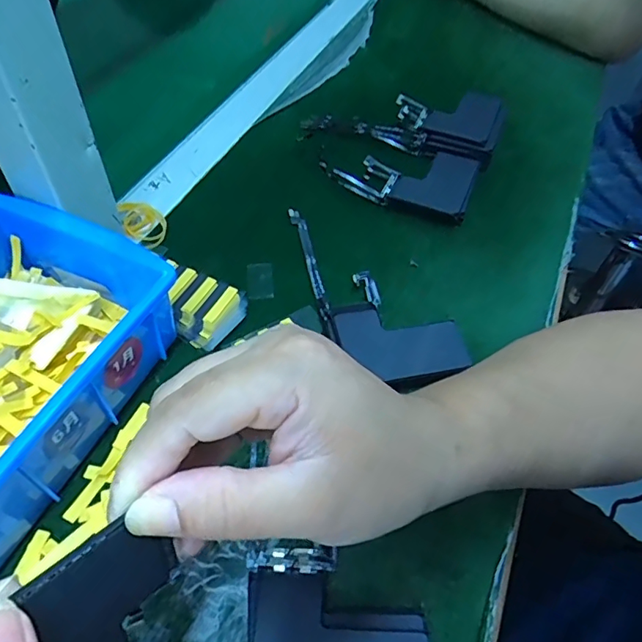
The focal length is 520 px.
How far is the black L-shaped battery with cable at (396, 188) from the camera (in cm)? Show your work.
Edges: (320, 160), (469, 198)
Real span ≈ 12.8 cm
Apparent span = sqrt((469 - 320)^2 + (198 - 160)^2) = 154 px
Depth = focal length * real span / apparent span = 520 * 12.8 / 154 = 43.2 cm
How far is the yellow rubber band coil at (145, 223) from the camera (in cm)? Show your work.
Edges: (117, 205), (165, 236)
Real span ≈ 4.3 cm
Apparent span = sqrt((165 - 117)^2 + (236 - 205)^2) = 57 px
Depth = focal length * real span / apparent span = 520 * 4.3 / 57 = 39.2 cm
